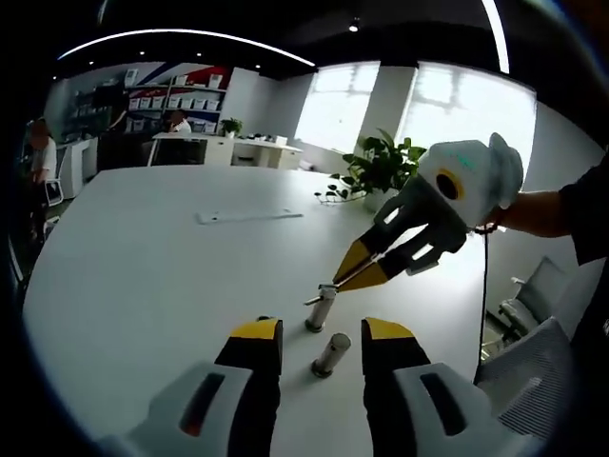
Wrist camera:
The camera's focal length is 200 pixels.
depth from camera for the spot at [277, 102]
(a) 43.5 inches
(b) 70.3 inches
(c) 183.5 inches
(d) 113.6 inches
c
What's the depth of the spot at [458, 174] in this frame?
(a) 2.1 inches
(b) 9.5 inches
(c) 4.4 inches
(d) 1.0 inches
c
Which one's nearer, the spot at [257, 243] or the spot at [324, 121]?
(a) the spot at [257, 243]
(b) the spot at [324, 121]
a
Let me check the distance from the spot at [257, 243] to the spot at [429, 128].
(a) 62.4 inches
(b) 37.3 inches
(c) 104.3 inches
c
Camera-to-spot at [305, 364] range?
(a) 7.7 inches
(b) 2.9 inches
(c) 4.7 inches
a
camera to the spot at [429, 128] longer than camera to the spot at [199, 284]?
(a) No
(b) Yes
b
